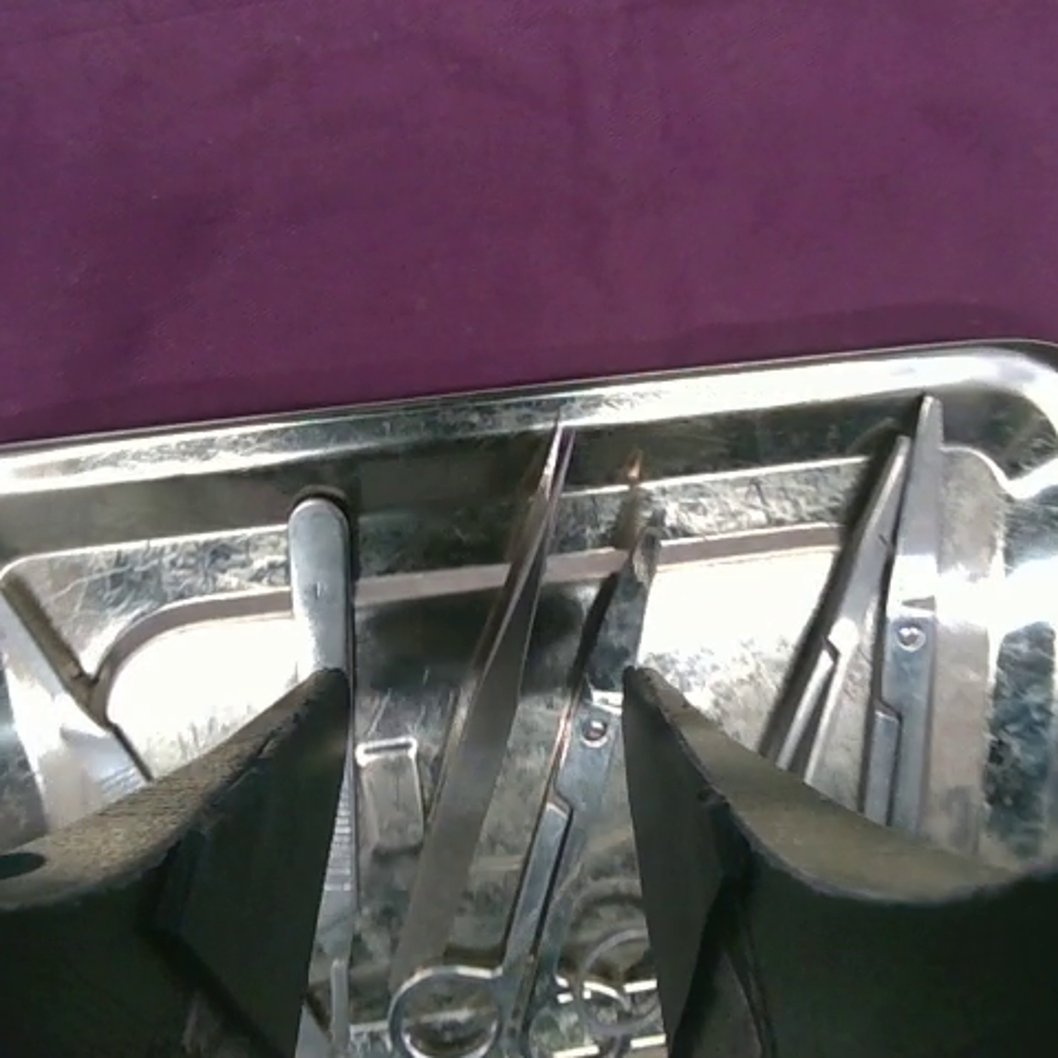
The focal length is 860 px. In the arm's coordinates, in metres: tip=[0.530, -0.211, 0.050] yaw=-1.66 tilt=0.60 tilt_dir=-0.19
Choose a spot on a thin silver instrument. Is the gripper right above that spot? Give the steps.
Thin silver instrument: at (472, 754)
Where the gripper would land: (483, 634)
Offset right in the picture ≈ -0.003 m
Offset up in the picture ≈ -0.027 m
Picture right, in the arm's axes = (cos(yaw), sin(yaw)) = (cos(-1.66), sin(-1.66)) = (-0.089, -0.996)
Picture up, in the arm's axes = (-sin(yaw), cos(yaw)) = (0.996, -0.089)
Move = offset right · picture right + offset up · picture up = -0.003 · (-0.089, -0.996) + (-0.027) · (0.996, -0.089) = (-0.027, 0.005) m
Target = tip + move = (0.530, -0.211) + (-0.027, 0.005) = (0.503, -0.206) m
Length of the move = √((-0.027)² + 0.005²) = 0.027 m
Lined up (within 0.02 m)? 0.027 ≥ 0.02, so no
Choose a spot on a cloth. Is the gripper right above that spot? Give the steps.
Cloth: at (135, 210)
Where the gripper would land: (483, 634)
Offset right in the picture ≈ -0.059 m
Offset up in the picture ≈ 0.077 m
Picture right, in the arm's axes = (cos(yaw), sin(yaw)) = (cos(-1.66), sin(-1.66)) = (-0.089, -0.996)
Picture up, in the arm's axes = (-sin(yaw), cos(yaw)) = (0.996, -0.089)
Move = offset right · picture right + offset up · picture up = -0.059 · (-0.089, -0.996) + 0.077 · (0.996, -0.089) = (0.082, 0.052) m
Target = tip + move = (0.530, -0.211) + (0.082, 0.052) = (0.612, -0.159) m
Length of the move = √(0.082² + 0.052²) = 0.097 m
Lined up (within 0.02 m)? 0.097 ≥ 0.02, so no
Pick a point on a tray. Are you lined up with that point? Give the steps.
Tray: at (146, 538)
Where the gripper would land: (483, 634)
Offset right in the picture ≈ -0.062 m
Offset up in the picture ≈ 0.020 m
Picture right, in the arm's axes = (cos(yaw), sin(yaw)) = (cos(-1.66), sin(-1.66)) = (-0.089, -0.996)
Picture up, in the arm's axes = (-sin(yaw), cos(yaw)) = (0.996, -0.089)
Move = offset right · picture right + offset up · picture up = -0.062 · (-0.089, -0.996) + 0.020 · (0.996, -0.089) = (0.025, 0.060) m
Target = tip + move = (0.530, -0.211) + (0.025, 0.060) = (0.555, -0.151) m
Length of the move = √(0.025² + 0.060²) = 0.065 m
Lined up (within 0.02 m)? 0.065 ≥ 0.02, so no
